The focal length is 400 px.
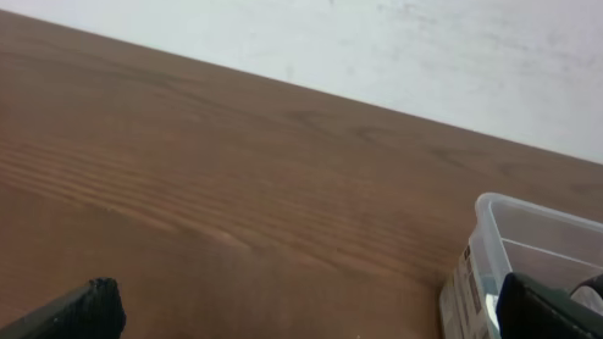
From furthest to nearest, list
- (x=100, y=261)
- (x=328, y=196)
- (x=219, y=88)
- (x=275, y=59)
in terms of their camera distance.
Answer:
1. (x=275, y=59)
2. (x=219, y=88)
3. (x=328, y=196)
4. (x=100, y=261)

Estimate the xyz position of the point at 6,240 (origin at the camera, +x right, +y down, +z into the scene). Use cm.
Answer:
(-21.0, 5.1, 28.1)

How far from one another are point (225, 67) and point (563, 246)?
49.7 centimetres

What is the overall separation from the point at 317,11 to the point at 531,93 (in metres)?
0.34

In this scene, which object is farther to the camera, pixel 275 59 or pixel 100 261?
pixel 275 59

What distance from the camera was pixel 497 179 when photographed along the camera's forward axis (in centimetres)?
51.0

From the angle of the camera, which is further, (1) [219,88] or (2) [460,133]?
(2) [460,133]

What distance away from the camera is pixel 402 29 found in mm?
551

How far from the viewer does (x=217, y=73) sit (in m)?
0.59

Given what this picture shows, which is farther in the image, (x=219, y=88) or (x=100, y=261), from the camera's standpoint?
(x=219, y=88)

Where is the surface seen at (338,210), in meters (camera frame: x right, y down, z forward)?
(0.036, 0.040, 0.392)

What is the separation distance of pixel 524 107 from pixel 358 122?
0.847 feet

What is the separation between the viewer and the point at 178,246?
31.2 centimetres

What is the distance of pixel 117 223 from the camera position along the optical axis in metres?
0.32

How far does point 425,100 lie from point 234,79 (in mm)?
290

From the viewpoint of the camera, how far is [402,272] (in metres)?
0.34

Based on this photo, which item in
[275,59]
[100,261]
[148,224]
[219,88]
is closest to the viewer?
[100,261]

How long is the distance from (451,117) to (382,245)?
0.33 m

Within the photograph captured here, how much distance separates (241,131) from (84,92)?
0.633 ft

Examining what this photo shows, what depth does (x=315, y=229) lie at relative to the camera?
36.2 centimetres

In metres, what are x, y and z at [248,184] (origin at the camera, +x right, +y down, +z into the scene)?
(-0.053, 0.015, 0.394)

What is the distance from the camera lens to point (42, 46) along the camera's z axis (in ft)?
1.76

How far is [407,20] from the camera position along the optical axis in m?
0.54
